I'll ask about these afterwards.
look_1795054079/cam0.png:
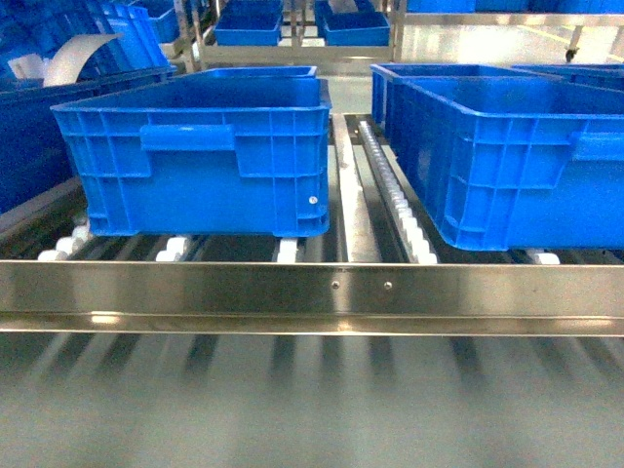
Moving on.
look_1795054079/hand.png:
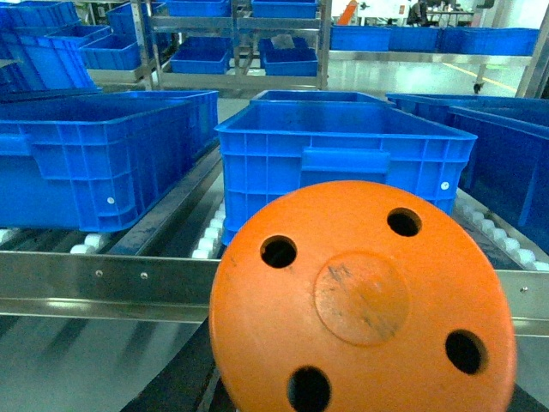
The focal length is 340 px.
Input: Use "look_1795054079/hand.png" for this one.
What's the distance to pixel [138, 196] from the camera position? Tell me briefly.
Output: The camera is 55.8cm from pixel [138, 196].
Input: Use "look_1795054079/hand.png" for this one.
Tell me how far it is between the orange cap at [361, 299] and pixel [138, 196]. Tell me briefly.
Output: It's about 54.8cm.
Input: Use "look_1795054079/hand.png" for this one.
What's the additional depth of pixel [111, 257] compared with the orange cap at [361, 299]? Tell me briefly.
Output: About 34.9cm further away.
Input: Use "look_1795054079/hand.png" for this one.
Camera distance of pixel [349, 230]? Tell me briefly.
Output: Looks like 8.0cm.
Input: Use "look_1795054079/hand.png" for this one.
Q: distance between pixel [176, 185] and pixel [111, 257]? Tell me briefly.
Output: Approximately 27.4cm.
